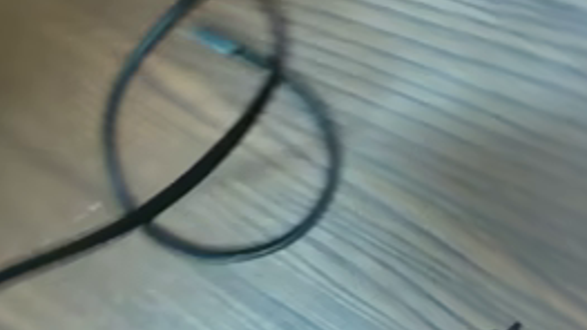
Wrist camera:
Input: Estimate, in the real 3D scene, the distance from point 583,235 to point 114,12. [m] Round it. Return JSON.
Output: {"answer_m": 0.23}
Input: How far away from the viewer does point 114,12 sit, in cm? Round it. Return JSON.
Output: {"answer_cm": 35}
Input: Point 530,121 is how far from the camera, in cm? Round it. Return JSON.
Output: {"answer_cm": 30}
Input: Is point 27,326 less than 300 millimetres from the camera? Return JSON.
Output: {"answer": false}
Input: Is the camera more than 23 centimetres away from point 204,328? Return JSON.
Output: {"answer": true}
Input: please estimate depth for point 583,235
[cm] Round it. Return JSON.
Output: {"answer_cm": 30}
